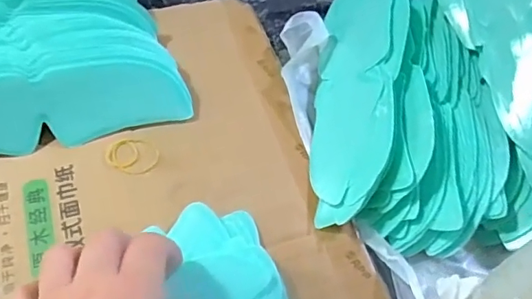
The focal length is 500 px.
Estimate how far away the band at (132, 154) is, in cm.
38.3
